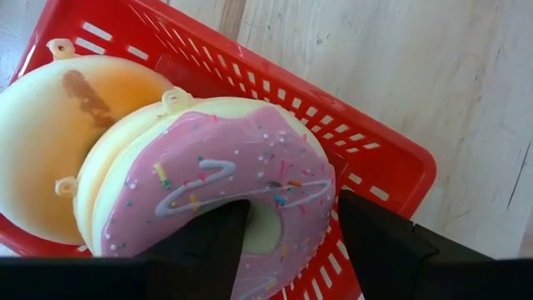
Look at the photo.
If a divider is placed between the pink-frosted donut seen at <208, 174> and the round yellow bun seen at <57, 142>, on which side of it in the image does the pink-frosted donut seen at <208, 174> end up, left or right? Return JSON.
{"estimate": "right"}
After releasing the pink-frosted donut seen at <208, 174>, which way in the camera image should the wrist move to get to the round yellow bun seen at <57, 142>, right or left? Return JSON.
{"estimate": "left"}
